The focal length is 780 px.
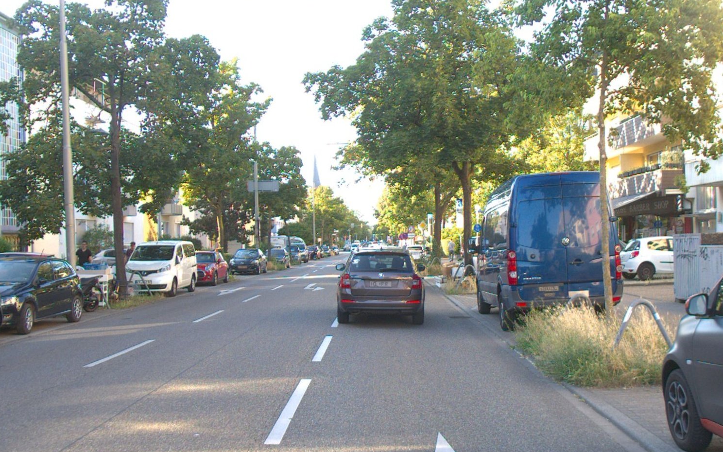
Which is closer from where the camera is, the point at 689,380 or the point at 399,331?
the point at 689,380

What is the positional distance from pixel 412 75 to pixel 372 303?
35.6 feet

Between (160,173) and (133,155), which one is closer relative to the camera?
(133,155)

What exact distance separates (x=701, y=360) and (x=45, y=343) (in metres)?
12.1

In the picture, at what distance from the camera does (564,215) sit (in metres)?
13.1

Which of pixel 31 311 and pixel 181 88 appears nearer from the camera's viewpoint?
pixel 31 311

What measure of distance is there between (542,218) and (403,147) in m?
11.9

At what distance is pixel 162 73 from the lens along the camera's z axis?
71.6 feet

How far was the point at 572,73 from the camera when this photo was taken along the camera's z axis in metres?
11.3

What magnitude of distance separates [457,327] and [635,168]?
26968 mm

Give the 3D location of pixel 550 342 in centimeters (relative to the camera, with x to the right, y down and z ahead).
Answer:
(227, 134, 935)

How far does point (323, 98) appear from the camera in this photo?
87.0ft

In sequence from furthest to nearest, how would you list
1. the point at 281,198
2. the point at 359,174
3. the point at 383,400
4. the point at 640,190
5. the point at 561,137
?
the point at 281,198
the point at 561,137
the point at 359,174
the point at 640,190
the point at 383,400

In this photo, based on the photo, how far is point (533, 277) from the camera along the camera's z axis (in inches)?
515

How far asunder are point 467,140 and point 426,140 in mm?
1276

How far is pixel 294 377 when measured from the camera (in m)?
9.13

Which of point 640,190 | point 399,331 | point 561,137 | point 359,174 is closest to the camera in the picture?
point 399,331

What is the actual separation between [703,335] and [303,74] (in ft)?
73.7

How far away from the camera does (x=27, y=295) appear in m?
15.8

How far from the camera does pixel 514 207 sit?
13.2m

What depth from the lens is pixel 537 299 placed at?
13.1 meters

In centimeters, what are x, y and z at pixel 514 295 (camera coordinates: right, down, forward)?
(259, 113, 1318)

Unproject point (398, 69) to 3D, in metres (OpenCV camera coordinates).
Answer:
(1.42, -5.76, 30.40)
